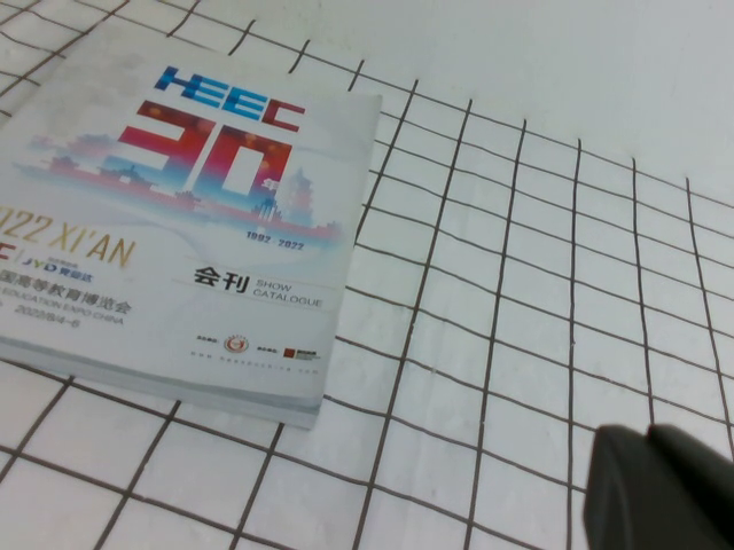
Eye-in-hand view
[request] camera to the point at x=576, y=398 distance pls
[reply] about 39.1 centimeters
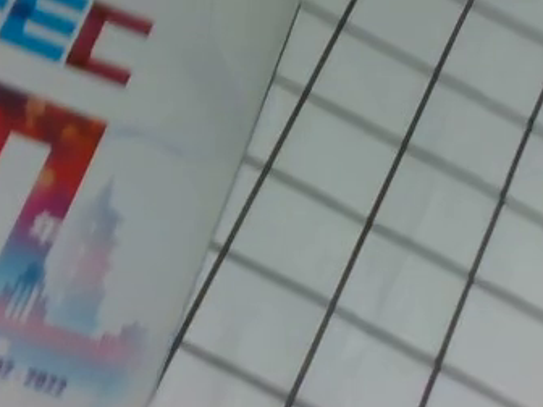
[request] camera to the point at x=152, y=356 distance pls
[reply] about 35.2 centimeters
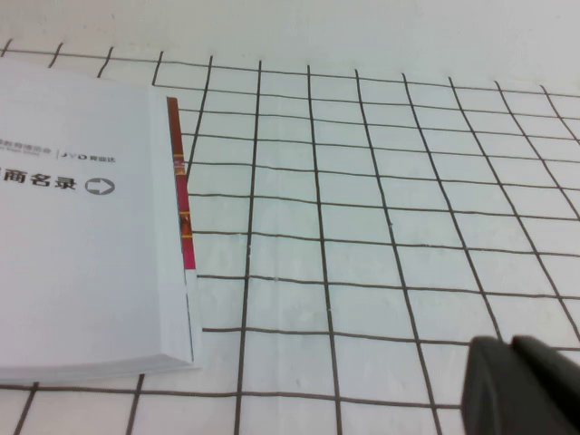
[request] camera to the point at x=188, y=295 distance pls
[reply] about 31.4 centimeters
